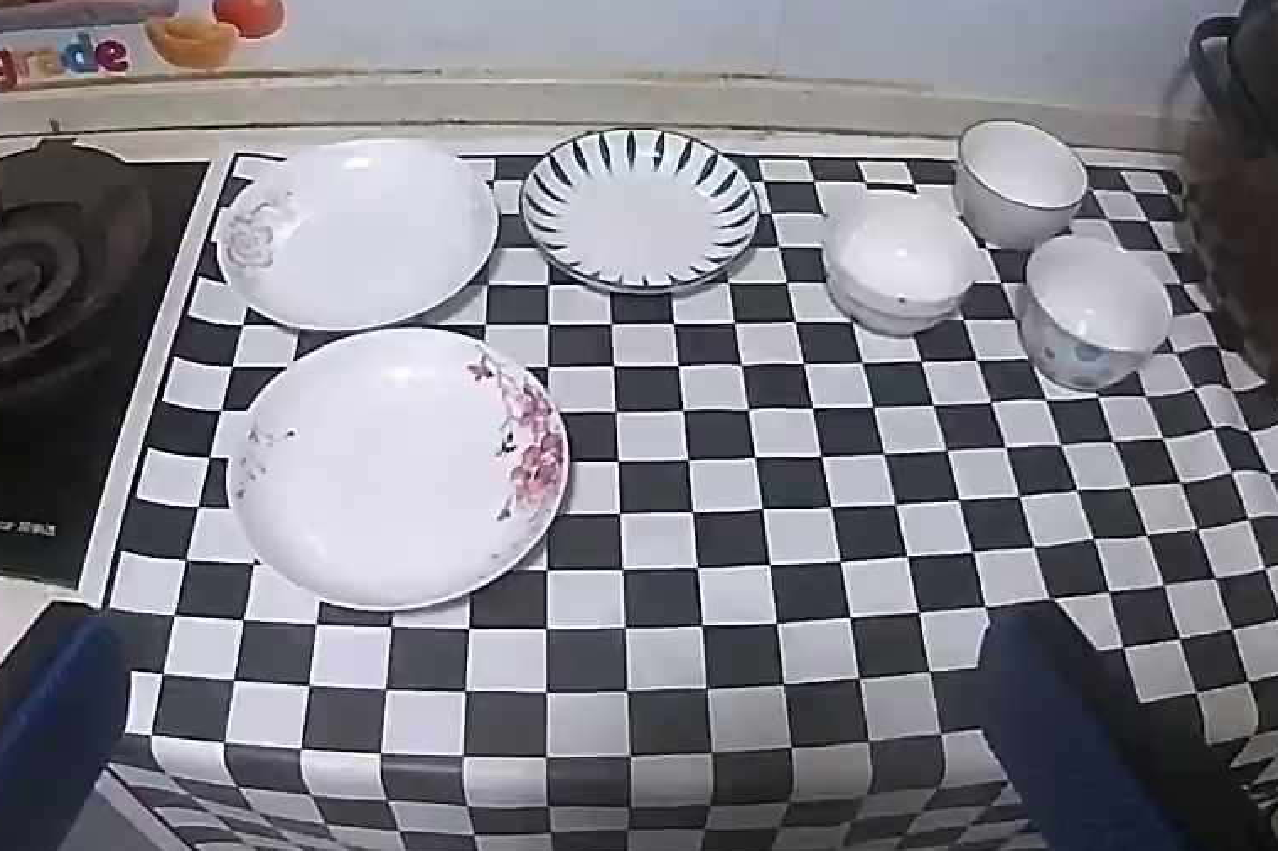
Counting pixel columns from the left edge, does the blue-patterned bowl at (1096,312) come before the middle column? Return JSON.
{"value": "no"}
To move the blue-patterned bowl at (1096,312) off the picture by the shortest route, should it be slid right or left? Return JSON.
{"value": "right"}
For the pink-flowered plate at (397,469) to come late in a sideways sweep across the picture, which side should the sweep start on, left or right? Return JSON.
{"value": "right"}
